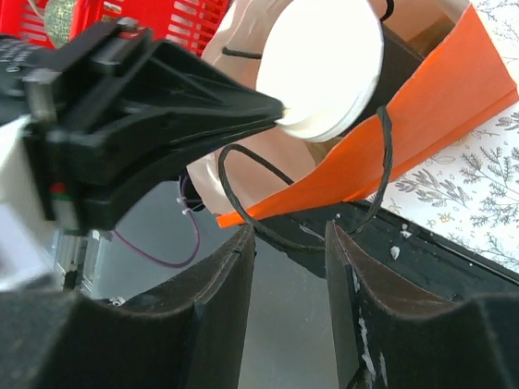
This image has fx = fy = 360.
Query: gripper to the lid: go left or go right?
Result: right
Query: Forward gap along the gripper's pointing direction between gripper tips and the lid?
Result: about 0.102 m
